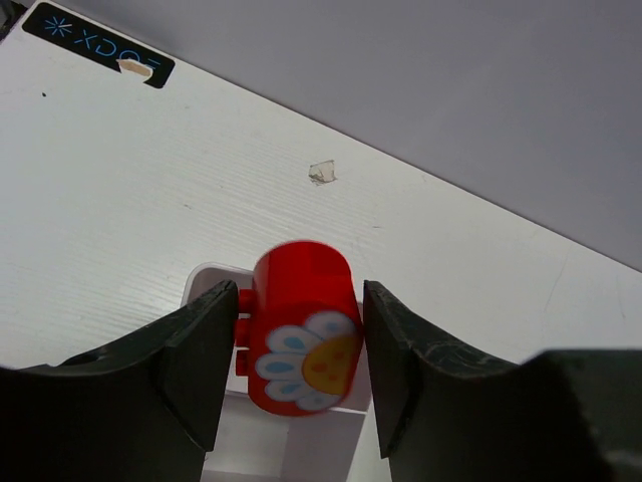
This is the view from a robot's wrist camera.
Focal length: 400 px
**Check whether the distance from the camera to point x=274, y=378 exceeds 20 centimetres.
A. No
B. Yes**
A.

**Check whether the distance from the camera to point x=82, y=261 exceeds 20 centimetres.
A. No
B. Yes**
B.

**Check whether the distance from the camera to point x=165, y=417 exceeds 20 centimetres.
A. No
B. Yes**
A.

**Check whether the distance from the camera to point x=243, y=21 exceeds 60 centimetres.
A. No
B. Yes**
A.

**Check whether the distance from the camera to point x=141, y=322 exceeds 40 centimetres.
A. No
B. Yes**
A.

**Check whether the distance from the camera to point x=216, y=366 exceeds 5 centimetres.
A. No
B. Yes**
B.

